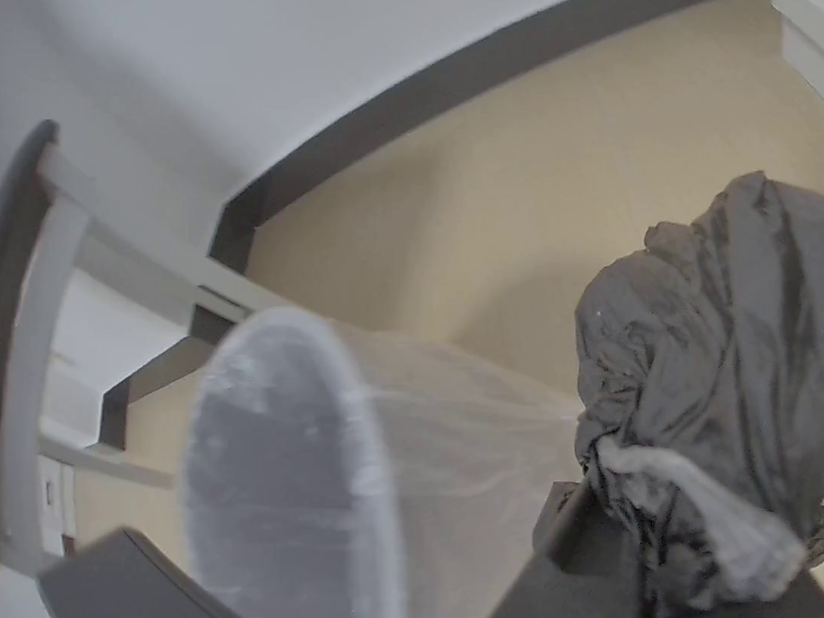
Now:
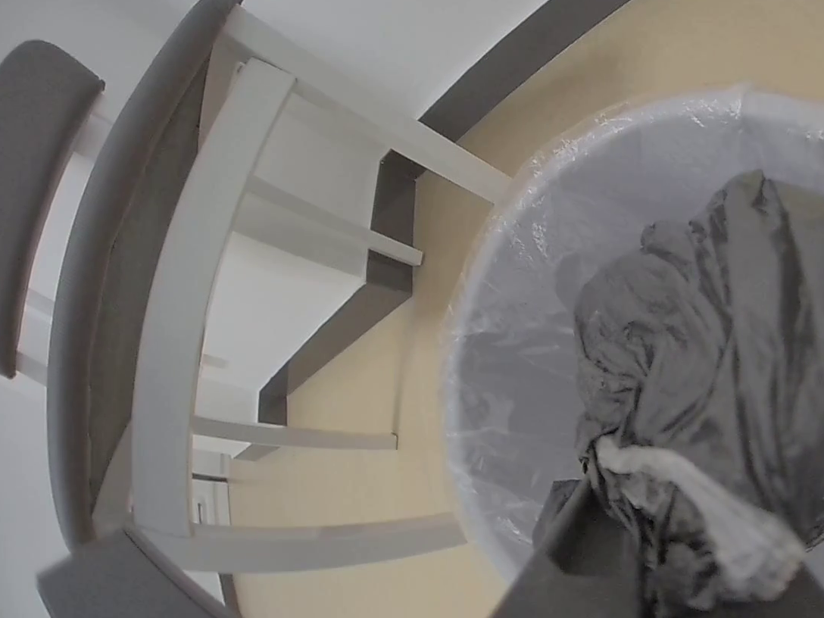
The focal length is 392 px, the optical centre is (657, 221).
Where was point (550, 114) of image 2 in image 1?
[368, 208]
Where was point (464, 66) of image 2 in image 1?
[304, 136]
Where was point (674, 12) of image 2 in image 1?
[500, 129]
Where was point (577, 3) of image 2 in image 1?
[418, 95]
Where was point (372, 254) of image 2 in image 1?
[198, 309]
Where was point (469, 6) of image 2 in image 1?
[310, 81]
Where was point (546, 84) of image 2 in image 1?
[376, 171]
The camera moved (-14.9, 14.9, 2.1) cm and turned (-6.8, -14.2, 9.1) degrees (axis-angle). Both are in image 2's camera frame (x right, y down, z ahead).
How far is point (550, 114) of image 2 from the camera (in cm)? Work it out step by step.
In image 1: (368, 208)
Lens distortion: too large to triangulate
Depth by eye ≈ 62.6 cm
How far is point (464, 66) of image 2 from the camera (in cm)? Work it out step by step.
In image 1: (304, 136)
Lens distortion: too large to triangulate
Depth by eye ≈ 63.9 cm
